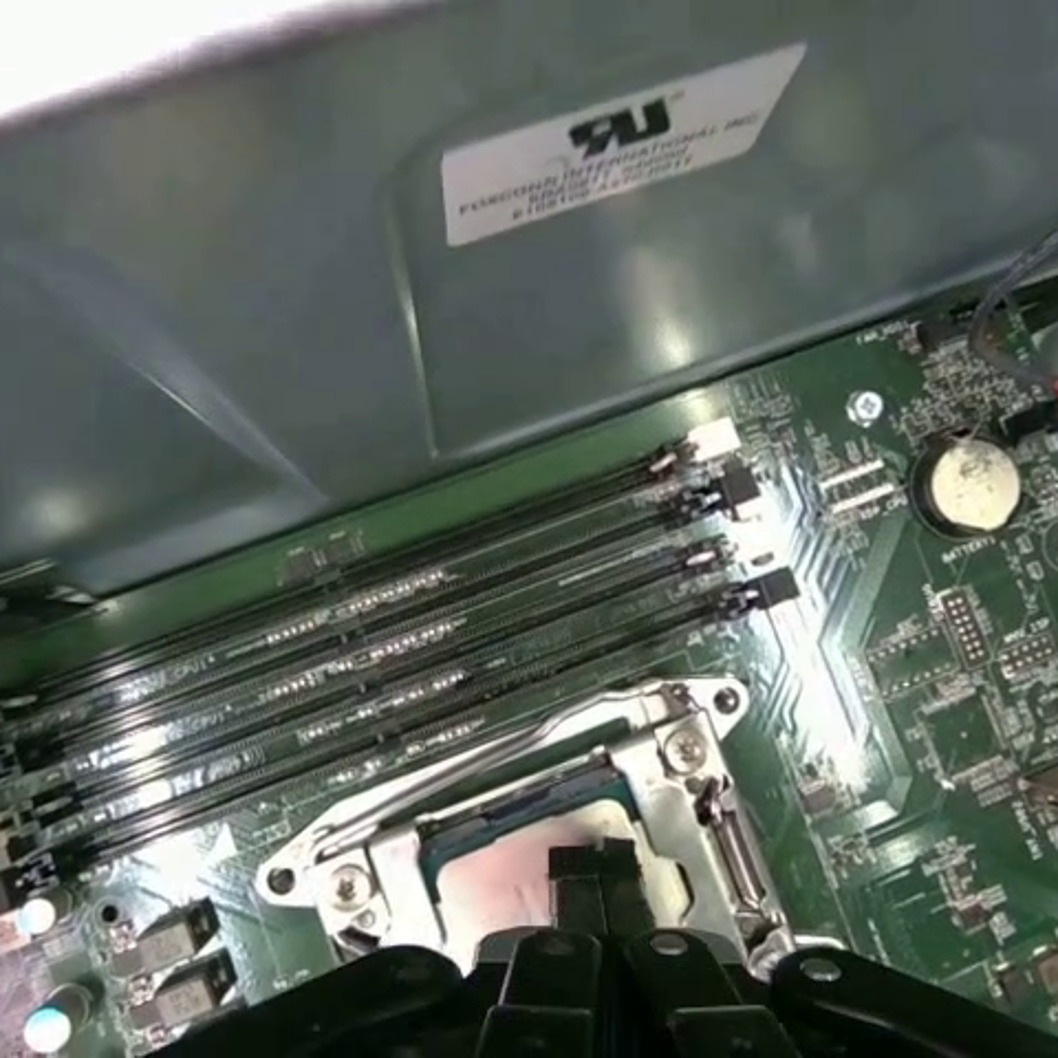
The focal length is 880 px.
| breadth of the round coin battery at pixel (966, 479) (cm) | 2.3 |
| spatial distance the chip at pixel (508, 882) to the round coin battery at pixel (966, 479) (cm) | 12.5 |
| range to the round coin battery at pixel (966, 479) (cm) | 18.3 |
